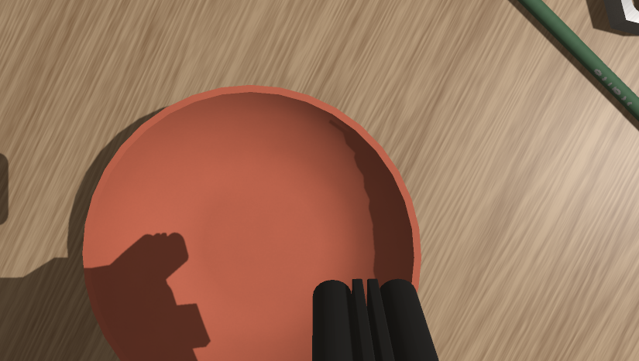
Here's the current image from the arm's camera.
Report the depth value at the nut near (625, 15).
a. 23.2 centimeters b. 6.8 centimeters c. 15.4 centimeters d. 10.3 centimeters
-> a
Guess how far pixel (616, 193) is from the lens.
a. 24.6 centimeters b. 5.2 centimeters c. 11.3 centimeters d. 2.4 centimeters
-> a
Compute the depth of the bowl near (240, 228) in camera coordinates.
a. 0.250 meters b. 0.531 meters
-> a
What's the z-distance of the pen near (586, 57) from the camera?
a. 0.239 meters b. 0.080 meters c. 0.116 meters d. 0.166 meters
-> a
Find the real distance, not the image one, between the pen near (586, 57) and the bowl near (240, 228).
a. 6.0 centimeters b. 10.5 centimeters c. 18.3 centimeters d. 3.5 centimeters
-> c
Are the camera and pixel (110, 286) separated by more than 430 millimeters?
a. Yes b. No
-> b
